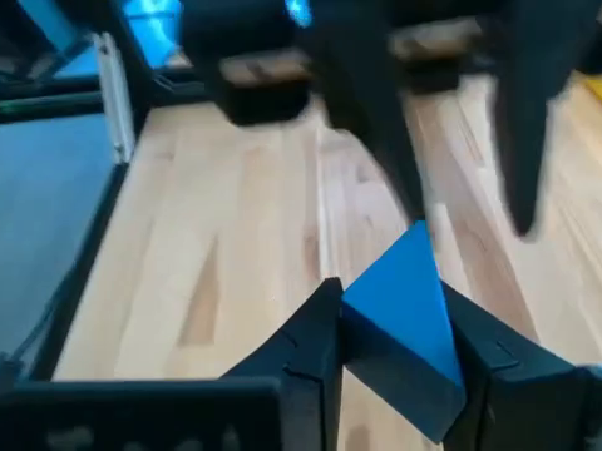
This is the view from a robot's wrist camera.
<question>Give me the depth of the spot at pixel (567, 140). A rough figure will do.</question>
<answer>approx. 17 inches</answer>
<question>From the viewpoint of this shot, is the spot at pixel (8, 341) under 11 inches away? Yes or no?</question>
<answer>no</answer>
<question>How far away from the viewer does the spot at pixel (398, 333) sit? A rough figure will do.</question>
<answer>approx. 3 inches</answer>
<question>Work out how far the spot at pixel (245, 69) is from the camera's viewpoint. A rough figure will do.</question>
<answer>approx. 6 inches</answer>
